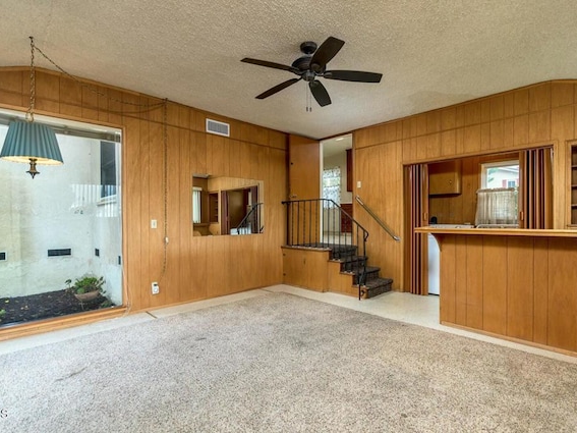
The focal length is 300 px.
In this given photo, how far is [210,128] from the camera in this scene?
503cm

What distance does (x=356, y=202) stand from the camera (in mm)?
5992

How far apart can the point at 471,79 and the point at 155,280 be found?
198 inches

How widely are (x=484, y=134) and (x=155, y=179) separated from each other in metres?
4.86

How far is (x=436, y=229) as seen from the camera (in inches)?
136

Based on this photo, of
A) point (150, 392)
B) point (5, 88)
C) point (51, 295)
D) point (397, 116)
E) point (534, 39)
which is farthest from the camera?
point (397, 116)

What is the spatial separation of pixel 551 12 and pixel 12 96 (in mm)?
5320

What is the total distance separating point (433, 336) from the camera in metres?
3.25

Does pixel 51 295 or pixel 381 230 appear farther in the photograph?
pixel 381 230

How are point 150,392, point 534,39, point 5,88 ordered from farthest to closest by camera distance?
point 5,88 → point 534,39 → point 150,392

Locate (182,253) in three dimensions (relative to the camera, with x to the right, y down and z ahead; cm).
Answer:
(-165, 57, 471)

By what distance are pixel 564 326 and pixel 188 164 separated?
16.4ft

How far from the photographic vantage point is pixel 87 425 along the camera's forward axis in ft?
6.20

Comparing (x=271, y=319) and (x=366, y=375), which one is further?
(x=271, y=319)

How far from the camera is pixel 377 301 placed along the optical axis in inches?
186

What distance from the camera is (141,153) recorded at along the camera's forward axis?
4288 millimetres

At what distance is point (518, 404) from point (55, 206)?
553 cm

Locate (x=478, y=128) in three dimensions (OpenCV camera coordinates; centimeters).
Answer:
(282, -130, 443)

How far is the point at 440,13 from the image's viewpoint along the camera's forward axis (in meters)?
2.51

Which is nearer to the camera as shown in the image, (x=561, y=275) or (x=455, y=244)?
(x=561, y=275)

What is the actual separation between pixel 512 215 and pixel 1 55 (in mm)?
6798

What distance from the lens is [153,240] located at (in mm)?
4393

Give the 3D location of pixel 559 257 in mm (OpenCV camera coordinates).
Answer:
(2594, 389, 2858)
